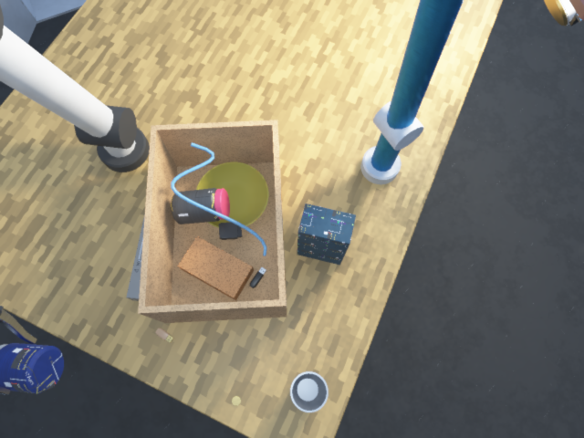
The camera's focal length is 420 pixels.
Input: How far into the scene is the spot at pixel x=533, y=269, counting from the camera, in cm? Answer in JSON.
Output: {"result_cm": 162.7}
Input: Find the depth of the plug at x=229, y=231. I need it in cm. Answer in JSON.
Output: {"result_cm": 91.2}
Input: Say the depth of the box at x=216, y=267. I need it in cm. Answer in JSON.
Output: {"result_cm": 89.9}
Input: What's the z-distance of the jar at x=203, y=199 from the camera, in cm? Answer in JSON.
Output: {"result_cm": 87.0}
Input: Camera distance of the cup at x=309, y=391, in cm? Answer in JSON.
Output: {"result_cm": 85.2}
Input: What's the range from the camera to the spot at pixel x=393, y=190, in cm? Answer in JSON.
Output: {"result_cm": 100.5}
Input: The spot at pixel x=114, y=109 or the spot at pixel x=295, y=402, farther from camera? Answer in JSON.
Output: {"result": "spot at pixel x=114, y=109"}
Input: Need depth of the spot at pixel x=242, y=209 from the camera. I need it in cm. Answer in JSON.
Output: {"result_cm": 98.1}
